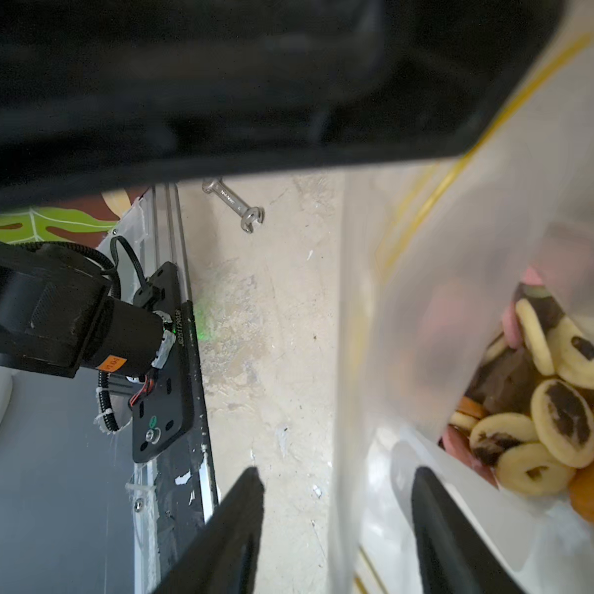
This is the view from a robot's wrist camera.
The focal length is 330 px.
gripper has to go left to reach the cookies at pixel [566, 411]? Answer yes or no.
no
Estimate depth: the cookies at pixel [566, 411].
That's 12.6 cm.
